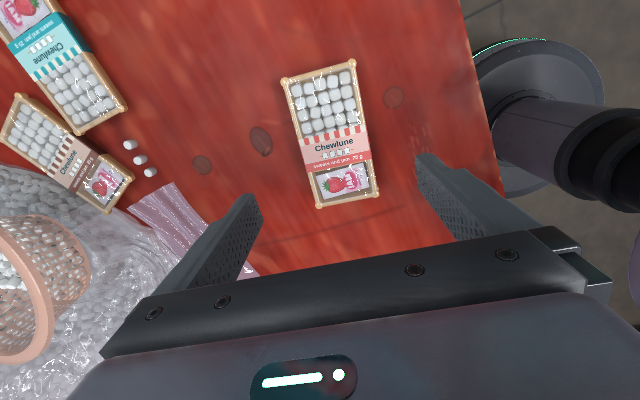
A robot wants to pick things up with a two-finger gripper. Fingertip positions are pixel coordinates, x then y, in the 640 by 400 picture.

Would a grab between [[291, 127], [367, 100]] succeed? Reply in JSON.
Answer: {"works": true}

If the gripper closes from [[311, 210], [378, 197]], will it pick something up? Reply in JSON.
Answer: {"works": false, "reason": "slips"}

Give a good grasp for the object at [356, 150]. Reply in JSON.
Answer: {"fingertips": [[293, 146], [375, 127]]}

